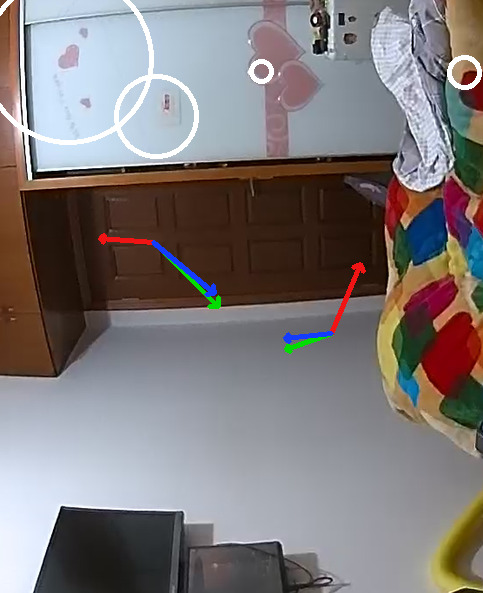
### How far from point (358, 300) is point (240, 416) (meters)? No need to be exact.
Estimated: 1.3 meters.

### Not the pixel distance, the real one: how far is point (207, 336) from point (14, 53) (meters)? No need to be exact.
Looks like 1.9 meters.

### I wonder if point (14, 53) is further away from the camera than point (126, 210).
no

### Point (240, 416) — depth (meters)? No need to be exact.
About 2.4 meters from the camera.

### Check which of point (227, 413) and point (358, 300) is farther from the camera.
It would be point (358, 300).

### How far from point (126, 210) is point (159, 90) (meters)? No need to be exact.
~1.0 meters

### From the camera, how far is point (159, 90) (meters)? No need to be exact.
I'd estimate 2.2 meters.

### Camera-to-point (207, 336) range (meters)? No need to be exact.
It's about 3.2 meters away.

